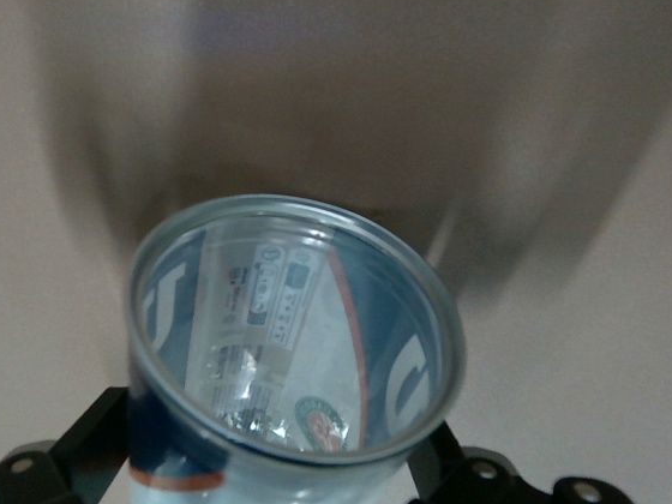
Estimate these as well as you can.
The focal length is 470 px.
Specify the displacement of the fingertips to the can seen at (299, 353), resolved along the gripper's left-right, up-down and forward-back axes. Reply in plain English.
I'd say 1.1 centimeters right, 2.7 centimeters up and 1.2 centimeters back.
